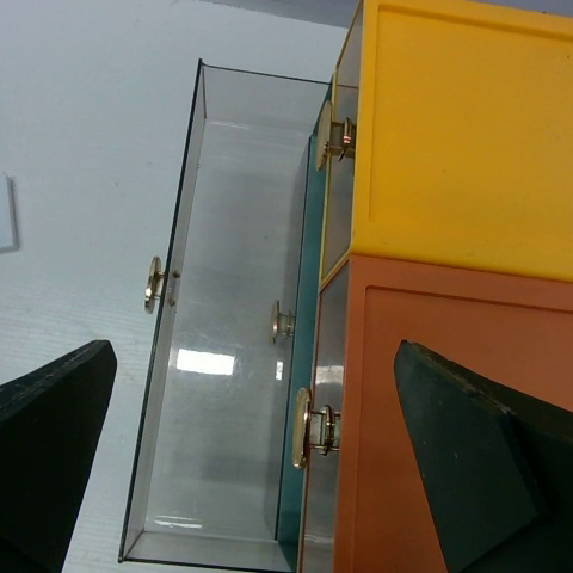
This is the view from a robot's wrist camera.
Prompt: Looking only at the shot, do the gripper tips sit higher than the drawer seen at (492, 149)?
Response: No.

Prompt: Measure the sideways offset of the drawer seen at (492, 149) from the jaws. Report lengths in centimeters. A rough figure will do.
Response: The lateral shift required before the jaws line up with the drawer seen at (492, 149) is 13 centimeters right.

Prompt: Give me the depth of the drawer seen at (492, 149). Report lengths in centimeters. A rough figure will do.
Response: From where the picture was taken, the drawer seen at (492, 149) is about 24 centimeters away.

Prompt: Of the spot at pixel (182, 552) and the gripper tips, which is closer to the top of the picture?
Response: The gripper tips are nearer the top of the picture than the spot at pixel (182, 552).

